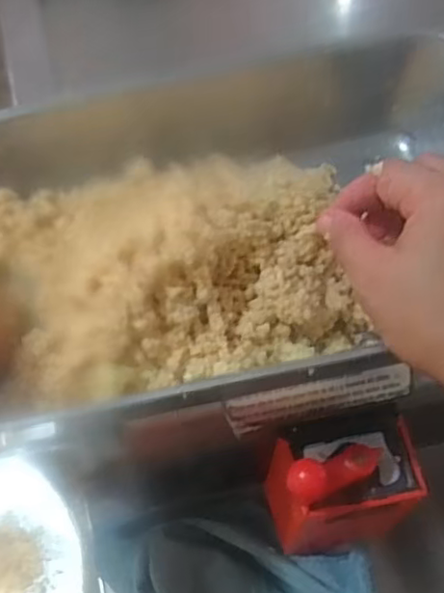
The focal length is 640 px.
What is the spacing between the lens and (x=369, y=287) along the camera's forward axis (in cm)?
29.6

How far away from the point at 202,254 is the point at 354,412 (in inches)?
5.69

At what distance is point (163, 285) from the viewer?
0.331m

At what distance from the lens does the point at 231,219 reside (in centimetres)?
36.0

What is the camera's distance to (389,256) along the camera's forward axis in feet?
0.953

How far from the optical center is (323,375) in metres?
0.392

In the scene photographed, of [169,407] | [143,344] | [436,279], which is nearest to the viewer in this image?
[436,279]

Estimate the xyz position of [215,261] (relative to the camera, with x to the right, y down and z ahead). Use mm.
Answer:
(-5, -16, 354)

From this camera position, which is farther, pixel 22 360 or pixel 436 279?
pixel 22 360

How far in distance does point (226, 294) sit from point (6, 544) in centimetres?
62.0

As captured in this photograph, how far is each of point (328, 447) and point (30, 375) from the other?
0.614ft

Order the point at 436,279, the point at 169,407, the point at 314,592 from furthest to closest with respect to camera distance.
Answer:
the point at 314,592, the point at 169,407, the point at 436,279

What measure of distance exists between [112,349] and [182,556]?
0.739 ft

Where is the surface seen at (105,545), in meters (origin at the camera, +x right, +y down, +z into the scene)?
(-0.092, 0.199, 0.476)

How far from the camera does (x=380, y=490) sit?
14.93 inches

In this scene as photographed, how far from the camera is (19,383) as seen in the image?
1.101 ft

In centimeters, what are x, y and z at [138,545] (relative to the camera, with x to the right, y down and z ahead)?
(-6.4, 19.2, 46.1)

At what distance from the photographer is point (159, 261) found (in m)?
0.326

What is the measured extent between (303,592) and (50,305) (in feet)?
0.927

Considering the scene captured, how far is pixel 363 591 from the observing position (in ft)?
1.393

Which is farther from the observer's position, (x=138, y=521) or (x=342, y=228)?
(x=138, y=521)
